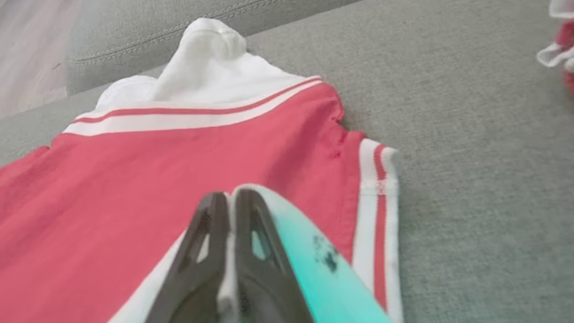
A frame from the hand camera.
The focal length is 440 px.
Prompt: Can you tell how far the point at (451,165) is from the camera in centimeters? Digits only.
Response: 17.8

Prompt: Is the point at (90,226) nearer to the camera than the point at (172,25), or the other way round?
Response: point at (90,226)

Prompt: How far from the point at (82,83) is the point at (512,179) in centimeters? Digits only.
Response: 44.6

